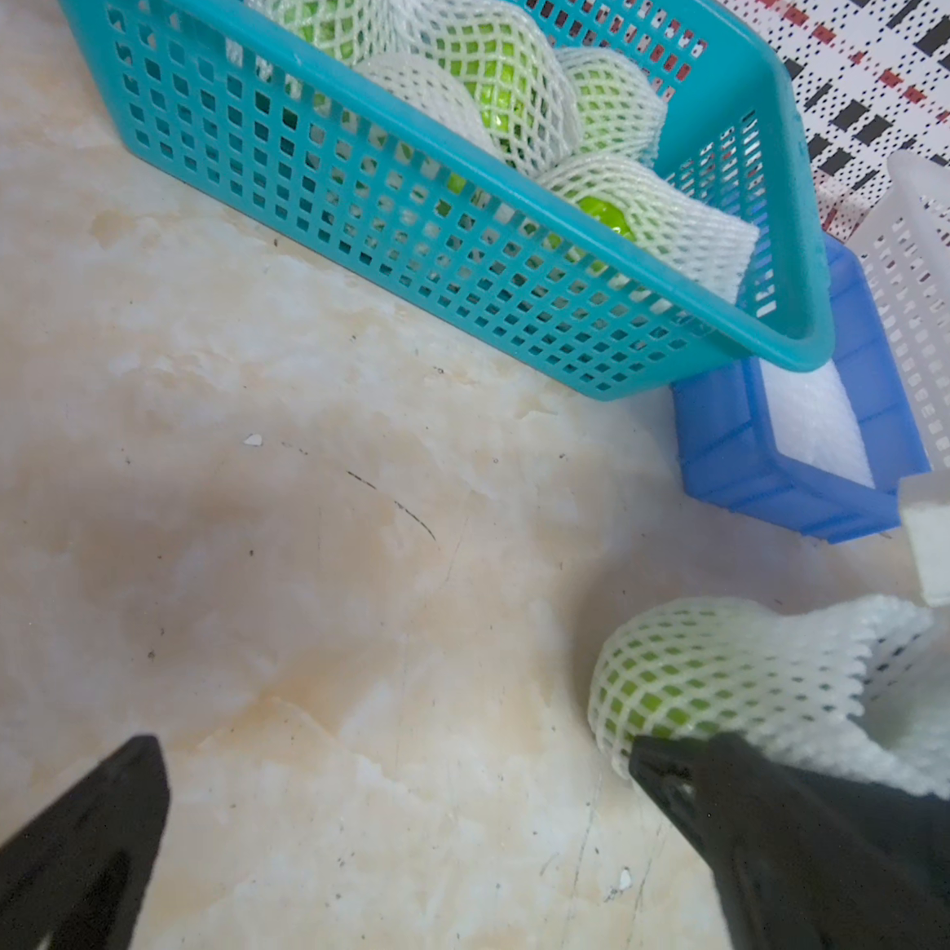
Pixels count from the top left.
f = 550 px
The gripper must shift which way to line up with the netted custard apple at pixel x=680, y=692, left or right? For the netted custard apple at pixel x=680, y=692, it's right.
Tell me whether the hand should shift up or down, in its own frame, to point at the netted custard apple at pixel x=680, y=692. For pointing at the netted custard apple at pixel x=680, y=692, the required vertical shift in the gripper frame is down.
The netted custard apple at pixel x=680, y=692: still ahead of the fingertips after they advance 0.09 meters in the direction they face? no
